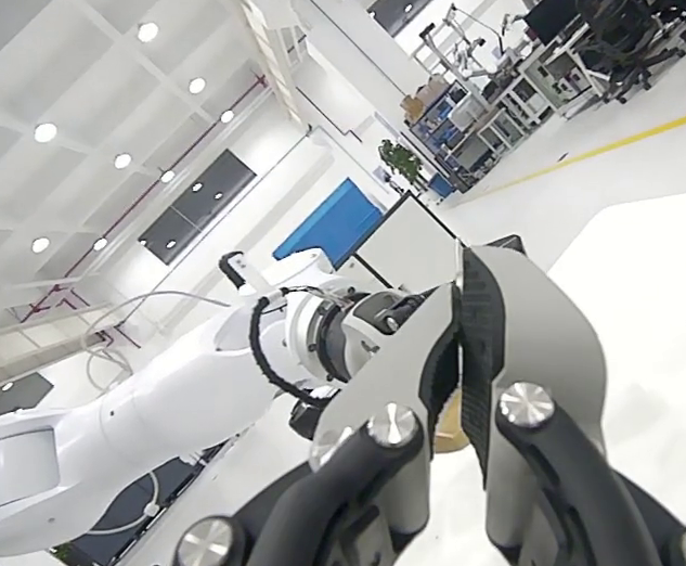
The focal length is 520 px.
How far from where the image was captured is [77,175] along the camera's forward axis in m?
5.798

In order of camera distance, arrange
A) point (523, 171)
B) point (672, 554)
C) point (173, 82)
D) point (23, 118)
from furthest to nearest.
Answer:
point (173, 82) → point (523, 171) → point (23, 118) → point (672, 554)

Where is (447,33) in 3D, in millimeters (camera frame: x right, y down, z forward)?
(1359, -3207, 6543)

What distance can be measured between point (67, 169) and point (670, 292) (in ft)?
19.968

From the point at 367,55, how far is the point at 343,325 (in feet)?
17.538

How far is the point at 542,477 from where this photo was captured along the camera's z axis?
0.245 ft

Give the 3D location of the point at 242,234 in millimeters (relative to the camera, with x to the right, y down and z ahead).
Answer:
(-1147, -562, 6500)

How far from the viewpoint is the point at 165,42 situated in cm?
515.6

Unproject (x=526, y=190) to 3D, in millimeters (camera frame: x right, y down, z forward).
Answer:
(1702, -843, 4578)

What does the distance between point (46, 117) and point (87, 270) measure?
2.422 m

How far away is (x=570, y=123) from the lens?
5067mm

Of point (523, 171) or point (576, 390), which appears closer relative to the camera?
point (576, 390)

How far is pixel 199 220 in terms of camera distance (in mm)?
6673

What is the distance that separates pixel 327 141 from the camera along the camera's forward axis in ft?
21.433

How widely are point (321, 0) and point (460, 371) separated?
5.641 m

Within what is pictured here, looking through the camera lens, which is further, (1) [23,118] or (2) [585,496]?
(1) [23,118]

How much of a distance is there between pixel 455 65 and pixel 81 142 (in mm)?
4231

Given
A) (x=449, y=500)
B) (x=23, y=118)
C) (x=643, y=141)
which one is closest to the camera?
(x=449, y=500)

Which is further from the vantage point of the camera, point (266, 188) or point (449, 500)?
point (266, 188)

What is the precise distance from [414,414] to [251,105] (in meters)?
6.975

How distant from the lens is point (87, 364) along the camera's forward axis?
626.5 centimetres

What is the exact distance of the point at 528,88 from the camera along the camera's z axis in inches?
228.64

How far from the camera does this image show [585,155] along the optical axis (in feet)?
12.862
